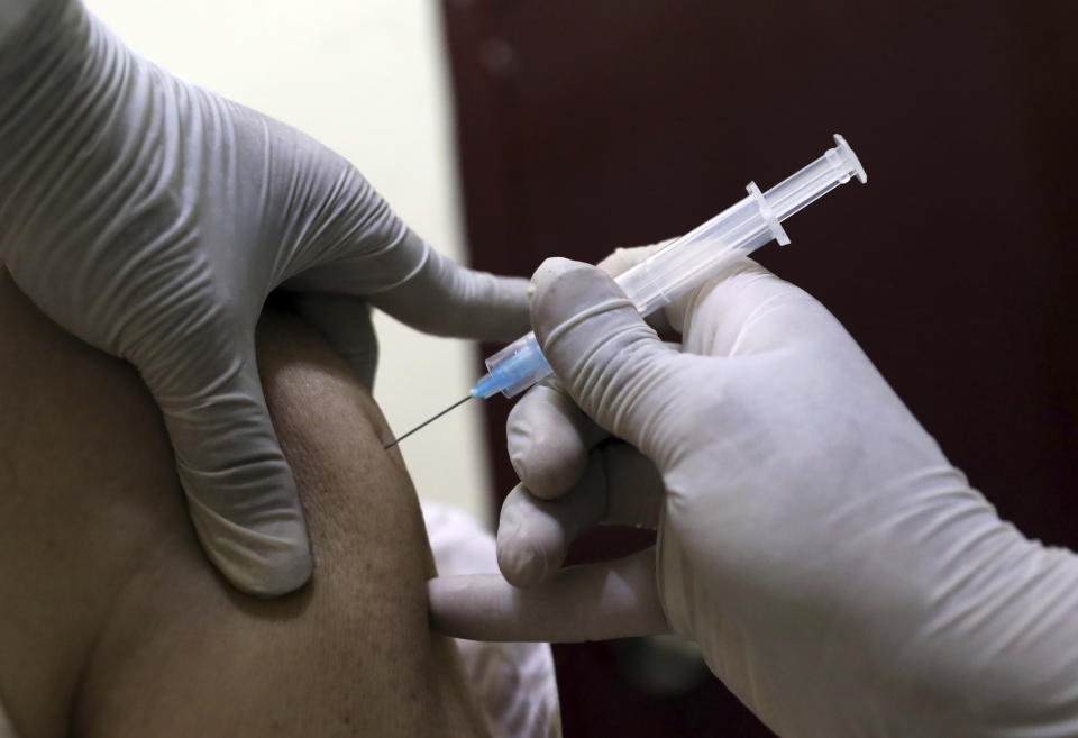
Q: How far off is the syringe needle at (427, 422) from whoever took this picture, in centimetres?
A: 21.5 centimetres.
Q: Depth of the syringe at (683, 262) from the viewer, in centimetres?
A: 20.9 centimetres.
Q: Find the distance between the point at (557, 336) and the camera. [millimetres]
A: 194 millimetres.
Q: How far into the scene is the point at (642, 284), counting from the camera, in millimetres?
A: 209 millimetres.
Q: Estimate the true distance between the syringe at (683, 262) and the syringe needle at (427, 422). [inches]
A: 2.3 inches.
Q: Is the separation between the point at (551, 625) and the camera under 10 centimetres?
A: No.
